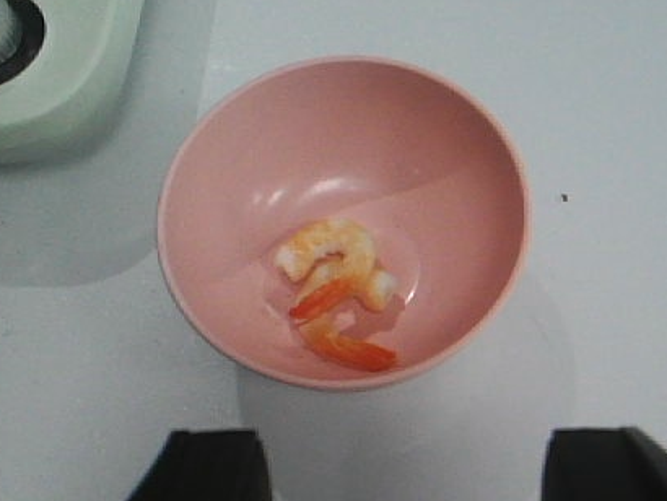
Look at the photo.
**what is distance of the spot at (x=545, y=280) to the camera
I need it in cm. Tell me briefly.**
Along the camera's viewing axis, the spot at (x=545, y=280) is 33.3 cm out.

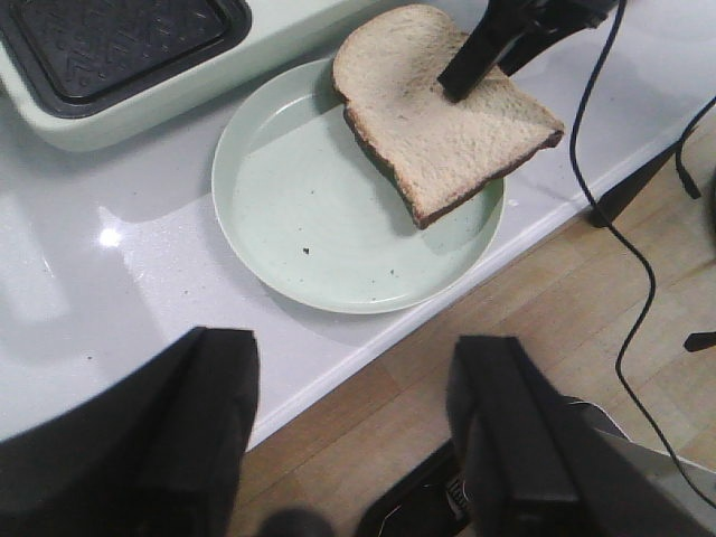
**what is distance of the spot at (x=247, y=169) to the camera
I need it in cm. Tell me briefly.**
Along the camera's viewing axis, the spot at (x=247, y=169) is 36.3 cm out.

